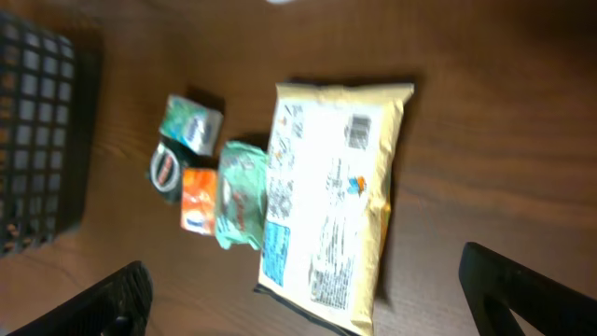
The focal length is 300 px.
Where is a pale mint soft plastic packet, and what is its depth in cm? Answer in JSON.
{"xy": [243, 159], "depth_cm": 30.7}
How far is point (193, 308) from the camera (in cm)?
39.4
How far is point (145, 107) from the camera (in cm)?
44.8
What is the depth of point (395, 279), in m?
0.267
